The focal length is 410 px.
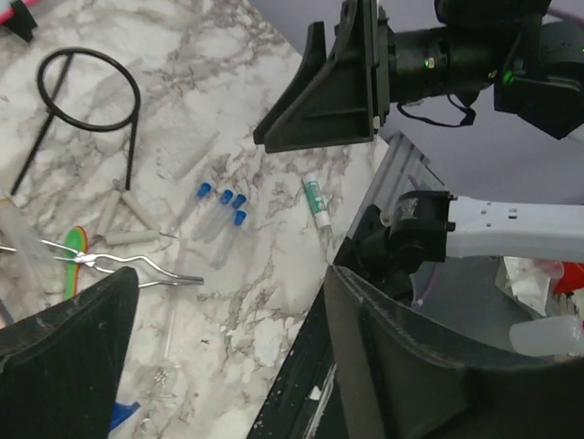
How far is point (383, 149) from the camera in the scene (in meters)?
0.770

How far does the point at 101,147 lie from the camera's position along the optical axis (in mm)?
438

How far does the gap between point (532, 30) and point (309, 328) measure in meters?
0.371

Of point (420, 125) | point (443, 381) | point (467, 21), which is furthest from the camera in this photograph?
point (420, 125)

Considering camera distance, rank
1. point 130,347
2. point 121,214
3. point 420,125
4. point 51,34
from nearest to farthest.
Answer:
point 130,347
point 121,214
point 51,34
point 420,125

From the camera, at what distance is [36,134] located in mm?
399

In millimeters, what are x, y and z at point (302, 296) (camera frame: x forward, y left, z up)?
(526, -12, -99)

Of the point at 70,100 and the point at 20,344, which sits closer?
the point at 20,344

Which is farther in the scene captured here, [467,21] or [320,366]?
[320,366]

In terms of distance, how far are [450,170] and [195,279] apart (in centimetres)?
59.2

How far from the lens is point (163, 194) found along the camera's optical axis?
0.463 meters

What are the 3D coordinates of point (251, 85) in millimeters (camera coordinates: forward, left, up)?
(625, 64, 206)

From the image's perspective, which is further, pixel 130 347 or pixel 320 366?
pixel 320 366

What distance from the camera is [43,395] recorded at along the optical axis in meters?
0.074

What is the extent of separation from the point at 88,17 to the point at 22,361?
1.824ft

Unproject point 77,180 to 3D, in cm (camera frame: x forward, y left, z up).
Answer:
(40.8, 22.6, 4.1)

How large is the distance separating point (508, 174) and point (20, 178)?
2.523 ft

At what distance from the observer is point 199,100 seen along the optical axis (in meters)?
0.552

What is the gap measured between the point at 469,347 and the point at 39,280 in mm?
381

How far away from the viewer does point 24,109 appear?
40.2cm

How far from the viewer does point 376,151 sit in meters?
0.756

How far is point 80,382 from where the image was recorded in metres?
0.091

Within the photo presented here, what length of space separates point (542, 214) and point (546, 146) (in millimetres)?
301
